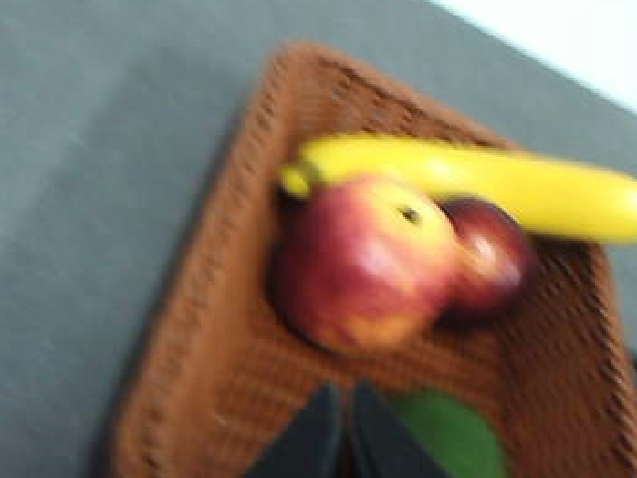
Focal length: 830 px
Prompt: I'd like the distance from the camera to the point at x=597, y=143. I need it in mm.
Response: 691 mm

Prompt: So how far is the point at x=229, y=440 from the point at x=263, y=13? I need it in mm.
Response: 339 mm

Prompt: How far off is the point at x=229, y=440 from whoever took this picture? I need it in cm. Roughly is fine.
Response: 30 cm

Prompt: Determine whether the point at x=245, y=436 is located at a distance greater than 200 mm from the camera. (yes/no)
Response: yes

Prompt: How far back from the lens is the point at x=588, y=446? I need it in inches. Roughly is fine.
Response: 13 in

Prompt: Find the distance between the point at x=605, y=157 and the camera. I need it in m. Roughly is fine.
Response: 0.67 m

